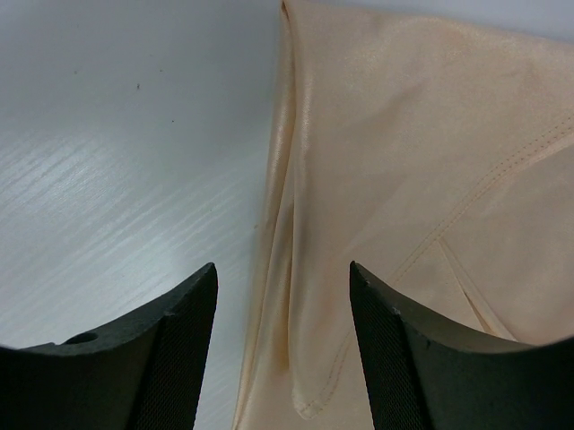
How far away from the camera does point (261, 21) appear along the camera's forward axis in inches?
6.27

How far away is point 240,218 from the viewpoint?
0.179 metres

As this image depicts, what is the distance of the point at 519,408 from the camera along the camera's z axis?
1.76 inches

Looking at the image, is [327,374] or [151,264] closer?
[151,264]

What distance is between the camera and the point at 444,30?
171 millimetres

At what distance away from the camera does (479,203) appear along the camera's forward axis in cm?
19.8

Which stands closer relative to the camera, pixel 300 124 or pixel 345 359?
pixel 300 124

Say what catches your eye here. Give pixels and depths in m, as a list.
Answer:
- stitched hem (472,198): 0.196 m

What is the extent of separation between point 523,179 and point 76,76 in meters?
0.236

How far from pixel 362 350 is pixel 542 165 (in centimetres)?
16.4

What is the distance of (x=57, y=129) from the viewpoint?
0.510ft

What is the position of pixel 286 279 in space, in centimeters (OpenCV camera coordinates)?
(0.1, 3.4, 19.1)

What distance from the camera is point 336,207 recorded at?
18.6 centimetres

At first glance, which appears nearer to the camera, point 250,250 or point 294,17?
point 294,17

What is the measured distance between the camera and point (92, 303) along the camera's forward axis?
176mm

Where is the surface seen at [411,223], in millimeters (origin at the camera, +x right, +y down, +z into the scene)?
(70, 4, 193)

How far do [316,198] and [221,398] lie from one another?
0.420ft

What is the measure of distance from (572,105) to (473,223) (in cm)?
8.4
